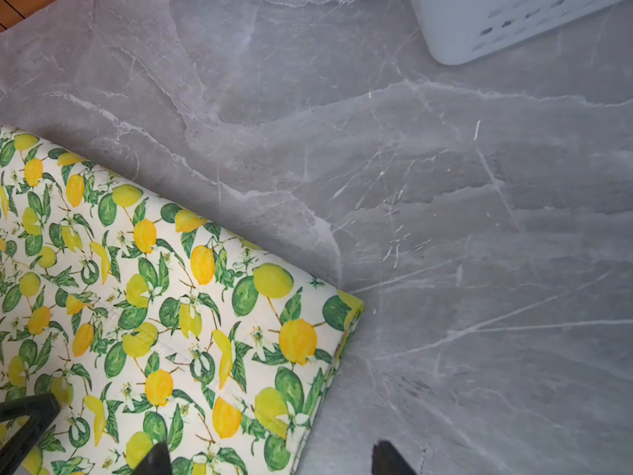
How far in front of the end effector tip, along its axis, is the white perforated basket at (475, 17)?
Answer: 0.131 meters
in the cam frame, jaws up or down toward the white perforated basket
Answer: up
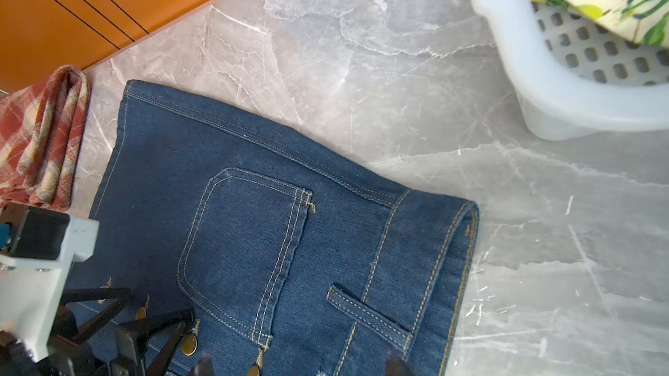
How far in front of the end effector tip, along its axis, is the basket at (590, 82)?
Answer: 0.039 meters
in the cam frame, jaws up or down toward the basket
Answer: up
